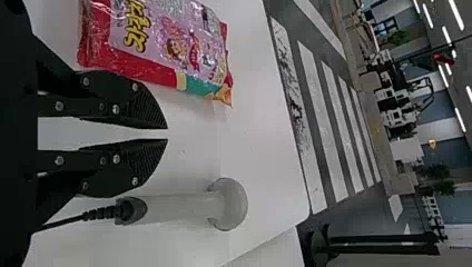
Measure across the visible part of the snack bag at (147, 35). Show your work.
Actual size ≈ 21.1 cm
Opposite edges: (82, 18), (226, 56)
Apparent size = √((226 - 82)² + (56 - 18)²) = 149 px
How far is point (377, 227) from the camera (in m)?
4.149
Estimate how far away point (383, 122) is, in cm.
806.8
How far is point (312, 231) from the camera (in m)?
2.218
